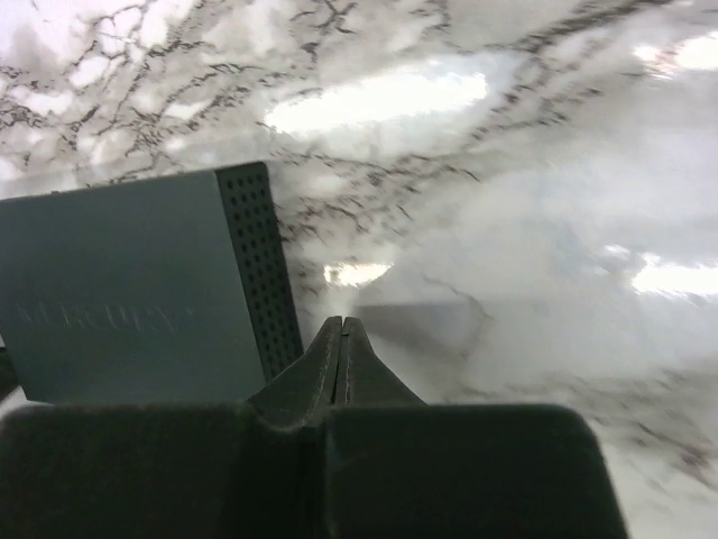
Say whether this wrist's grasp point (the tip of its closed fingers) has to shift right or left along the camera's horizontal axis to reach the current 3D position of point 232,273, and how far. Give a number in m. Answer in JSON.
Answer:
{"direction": "left", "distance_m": 0.035}

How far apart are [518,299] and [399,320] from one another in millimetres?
39

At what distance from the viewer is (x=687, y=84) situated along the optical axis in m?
0.10

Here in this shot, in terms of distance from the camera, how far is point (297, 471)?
0.05m

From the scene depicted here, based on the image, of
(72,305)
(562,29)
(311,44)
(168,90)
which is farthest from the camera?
(72,305)

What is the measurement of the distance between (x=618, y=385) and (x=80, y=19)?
0.733 ft

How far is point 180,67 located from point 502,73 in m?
0.11

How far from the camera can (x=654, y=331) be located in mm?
118

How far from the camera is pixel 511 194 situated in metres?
0.12

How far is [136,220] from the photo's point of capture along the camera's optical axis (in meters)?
0.15

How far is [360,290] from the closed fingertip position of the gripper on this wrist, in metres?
0.01

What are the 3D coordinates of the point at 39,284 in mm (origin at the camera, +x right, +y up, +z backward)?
(-136, -5, -184)

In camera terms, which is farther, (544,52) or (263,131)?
(263,131)

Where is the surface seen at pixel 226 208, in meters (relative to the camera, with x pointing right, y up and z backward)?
(-0.041, 0.019, -0.133)

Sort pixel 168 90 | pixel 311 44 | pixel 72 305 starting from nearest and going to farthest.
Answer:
pixel 311 44 → pixel 168 90 → pixel 72 305

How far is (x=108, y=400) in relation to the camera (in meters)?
0.19

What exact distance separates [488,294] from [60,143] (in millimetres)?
189

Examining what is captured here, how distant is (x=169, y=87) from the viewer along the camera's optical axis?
156 millimetres

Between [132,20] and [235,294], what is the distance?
0.10 m

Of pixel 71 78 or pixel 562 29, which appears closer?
pixel 562 29

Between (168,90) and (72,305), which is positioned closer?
(168,90)

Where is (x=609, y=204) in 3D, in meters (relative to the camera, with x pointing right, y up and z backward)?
(0.064, 0.017, -0.113)

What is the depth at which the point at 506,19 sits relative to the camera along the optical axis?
0.11 m

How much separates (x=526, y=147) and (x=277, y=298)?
9.3cm

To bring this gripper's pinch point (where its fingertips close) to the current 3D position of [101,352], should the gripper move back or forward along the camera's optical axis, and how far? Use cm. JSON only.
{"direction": "forward", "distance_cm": 3.4}

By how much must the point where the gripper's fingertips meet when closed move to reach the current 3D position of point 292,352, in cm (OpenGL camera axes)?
(-2.0, -1.0, -1.4)

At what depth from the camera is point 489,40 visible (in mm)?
112
